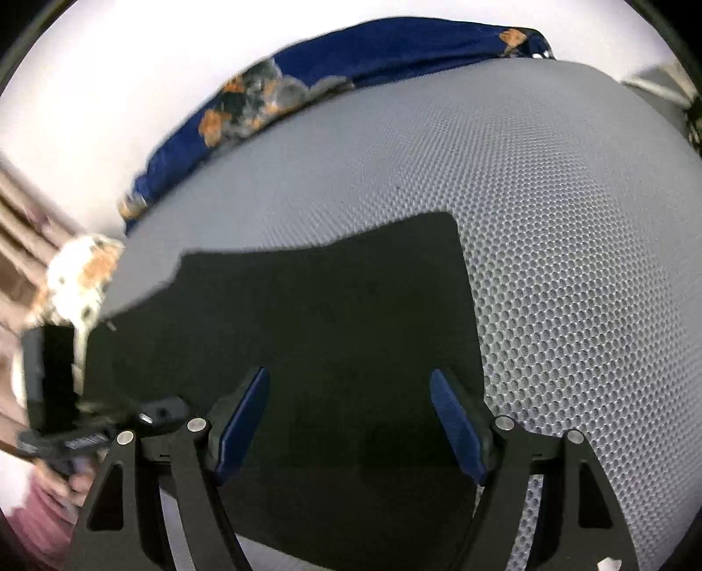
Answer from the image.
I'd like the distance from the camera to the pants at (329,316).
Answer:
approx. 0.161 m
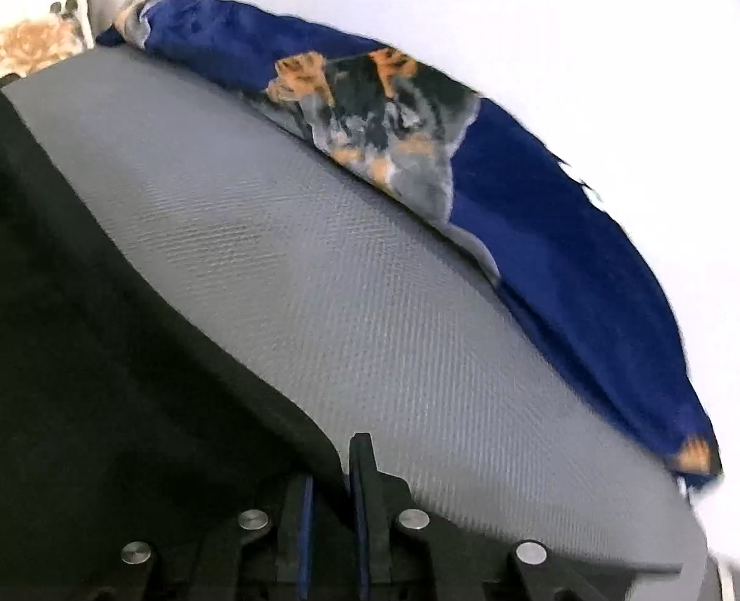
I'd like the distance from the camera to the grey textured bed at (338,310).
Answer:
approx. 0.267 m
